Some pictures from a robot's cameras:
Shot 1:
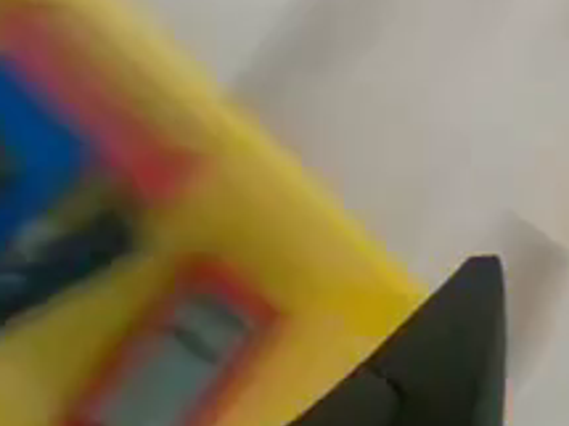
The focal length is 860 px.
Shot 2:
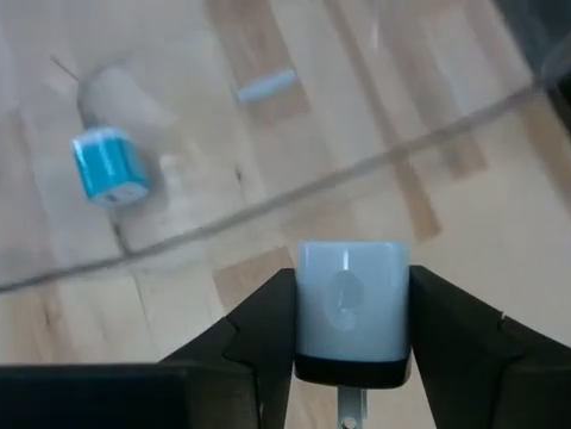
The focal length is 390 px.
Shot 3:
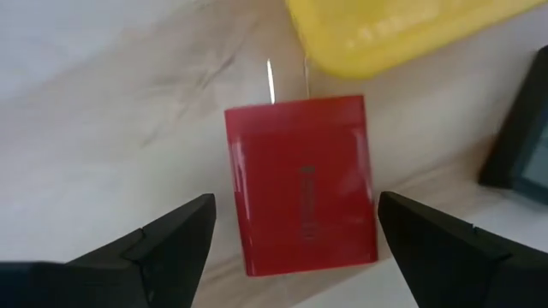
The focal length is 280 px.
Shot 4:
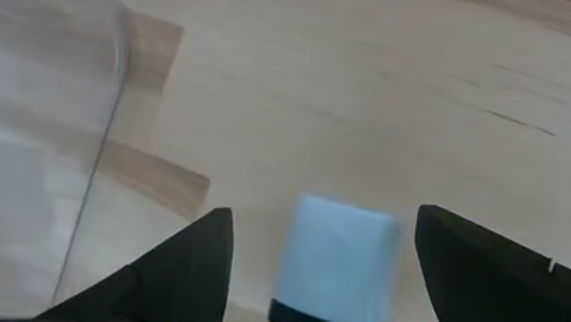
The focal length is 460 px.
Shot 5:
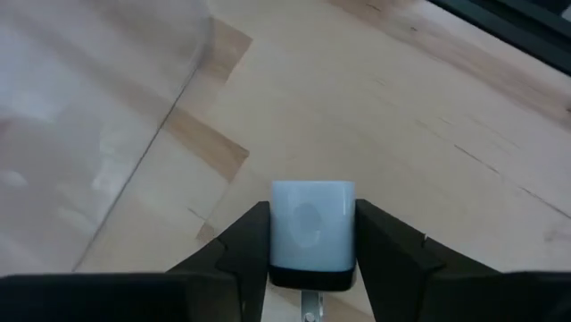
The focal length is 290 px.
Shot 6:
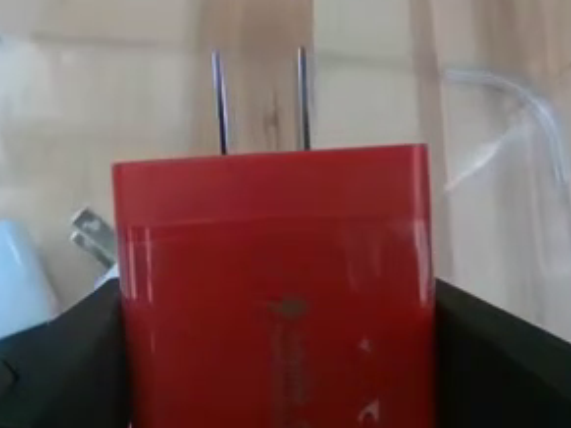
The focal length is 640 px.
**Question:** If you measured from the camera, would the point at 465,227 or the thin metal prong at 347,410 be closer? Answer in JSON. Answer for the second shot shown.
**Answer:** {"answer": "thin metal prong at 347,410"}

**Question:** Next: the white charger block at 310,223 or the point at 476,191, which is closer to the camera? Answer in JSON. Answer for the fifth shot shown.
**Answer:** {"answer": "white charger block at 310,223"}

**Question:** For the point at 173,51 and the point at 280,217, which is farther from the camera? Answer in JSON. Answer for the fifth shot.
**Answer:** {"answer": "point at 173,51"}

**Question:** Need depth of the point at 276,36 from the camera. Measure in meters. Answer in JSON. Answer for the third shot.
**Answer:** {"answer_m": 0.113}

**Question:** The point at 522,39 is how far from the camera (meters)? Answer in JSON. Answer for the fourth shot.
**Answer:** {"answer_m": 0.134}

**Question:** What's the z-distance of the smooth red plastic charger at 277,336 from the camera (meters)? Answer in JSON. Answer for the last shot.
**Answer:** {"answer_m": 0.089}

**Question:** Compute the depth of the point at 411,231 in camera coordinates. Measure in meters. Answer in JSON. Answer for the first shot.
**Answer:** {"answer_m": 0.273}

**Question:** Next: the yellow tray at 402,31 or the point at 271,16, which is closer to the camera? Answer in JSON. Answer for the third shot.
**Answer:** {"answer": "yellow tray at 402,31"}

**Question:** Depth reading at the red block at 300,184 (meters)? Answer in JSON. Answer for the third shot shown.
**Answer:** {"answer_m": 0.088}

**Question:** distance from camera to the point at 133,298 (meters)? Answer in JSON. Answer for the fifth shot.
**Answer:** {"answer_m": 0.035}

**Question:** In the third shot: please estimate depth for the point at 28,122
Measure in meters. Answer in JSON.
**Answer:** {"answer_m": 0.112}

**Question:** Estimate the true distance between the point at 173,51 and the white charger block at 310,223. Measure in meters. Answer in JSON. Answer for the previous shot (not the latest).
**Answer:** {"answer_m": 0.101}

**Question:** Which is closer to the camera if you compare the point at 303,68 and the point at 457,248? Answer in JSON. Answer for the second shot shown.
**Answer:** {"answer": "point at 457,248"}

